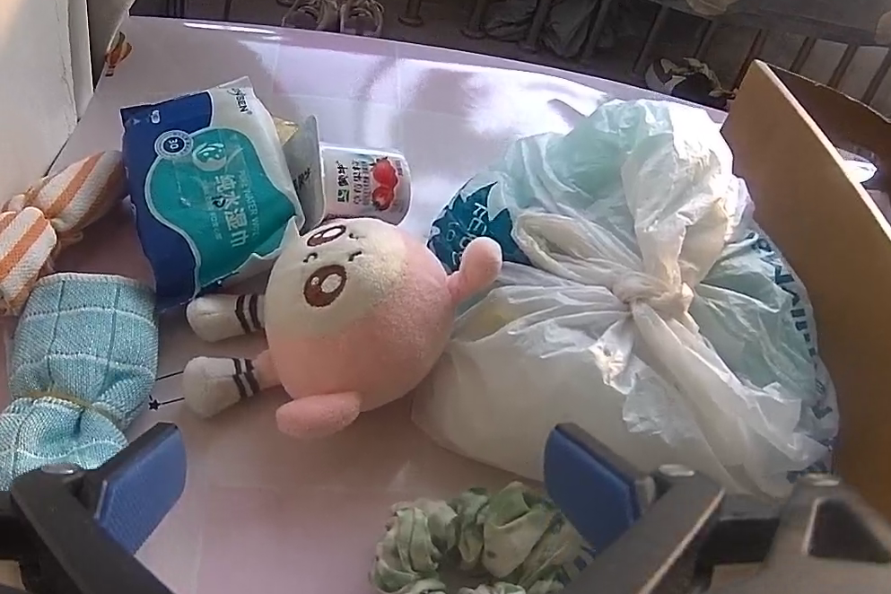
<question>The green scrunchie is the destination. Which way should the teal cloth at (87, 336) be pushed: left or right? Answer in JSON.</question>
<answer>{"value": "right"}</answer>
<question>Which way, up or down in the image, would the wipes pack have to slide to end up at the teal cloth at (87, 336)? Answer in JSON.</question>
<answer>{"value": "down"}</answer>
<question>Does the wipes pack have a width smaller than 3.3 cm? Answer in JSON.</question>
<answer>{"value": false}</answer>
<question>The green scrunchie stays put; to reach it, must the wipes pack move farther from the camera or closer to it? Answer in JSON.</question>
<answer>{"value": "closer"}</answer>
